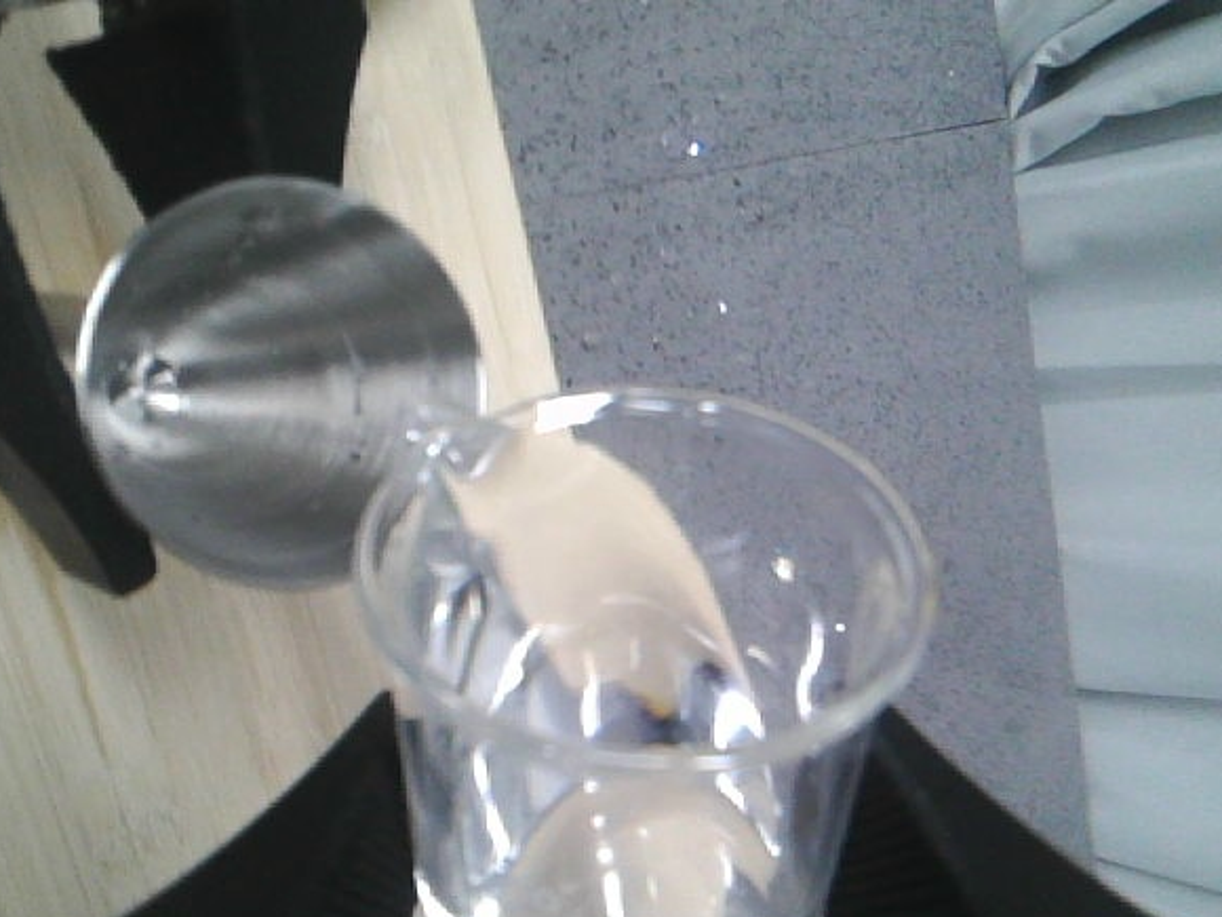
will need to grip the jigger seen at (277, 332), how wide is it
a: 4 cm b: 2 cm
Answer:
a
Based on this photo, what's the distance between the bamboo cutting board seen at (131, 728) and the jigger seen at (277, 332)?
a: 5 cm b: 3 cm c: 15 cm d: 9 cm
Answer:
c
